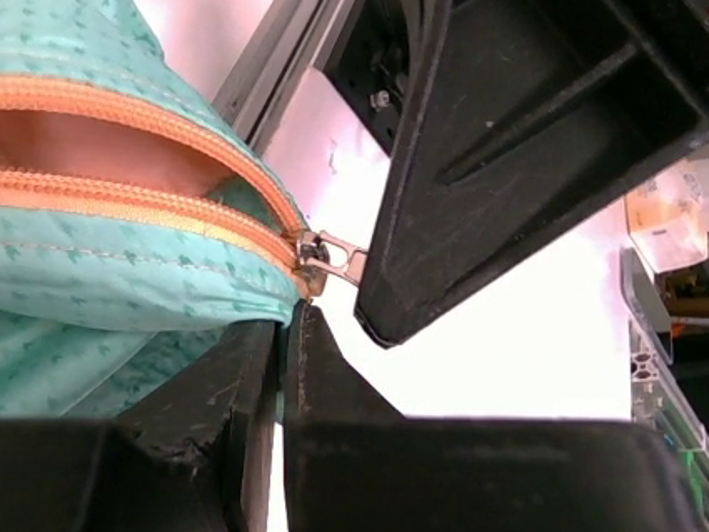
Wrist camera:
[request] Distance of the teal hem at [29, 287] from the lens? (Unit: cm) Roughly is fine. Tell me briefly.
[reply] That's 11 cm.
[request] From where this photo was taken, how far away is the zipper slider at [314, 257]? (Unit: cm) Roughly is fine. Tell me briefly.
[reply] Looks like 15 cm.
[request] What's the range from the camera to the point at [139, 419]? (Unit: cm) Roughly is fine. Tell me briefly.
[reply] The camera is 8 cm from the point at [139, 419].
